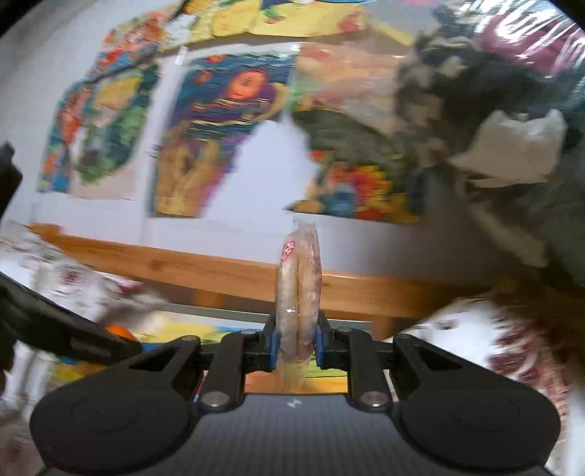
Looking through the camera, point (76, 251) is about 0.458 m away.
Looking through the camera, point (234, 189) is about 0.479 m away.
Looking through the camera, point (293, 138) is about 0.461 m away.
